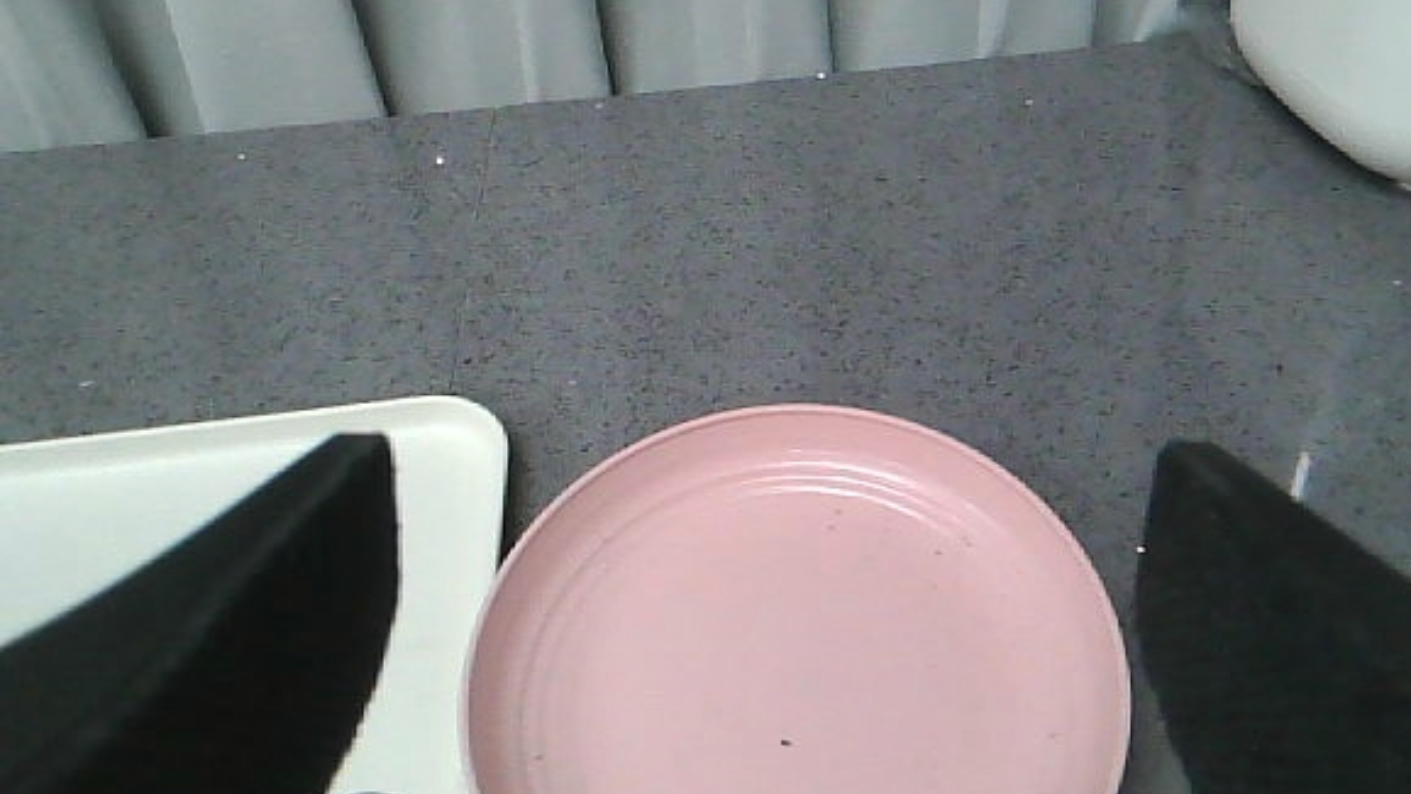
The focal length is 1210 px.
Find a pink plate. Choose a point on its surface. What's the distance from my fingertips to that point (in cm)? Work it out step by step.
Where the fingertips would meet: at (777, 527), depth ≈ 12.0 cm
Pink plate: at (794, 626), depth ≈ 40.0 cm
Ahead = object depth - fingertip depth = 40.0 - 12.0 = 28.0 cm
Right of the fingertips ≈ 0.6 cm
Down from the fingertips ≈ 10.2 cm
Total distance = √(ahead² + right² + down²) = √(28.0² + 0.6² + 10.2²) = 29.8 cm
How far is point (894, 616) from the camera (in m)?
0.401
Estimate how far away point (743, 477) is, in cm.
44.1
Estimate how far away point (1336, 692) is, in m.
0.087
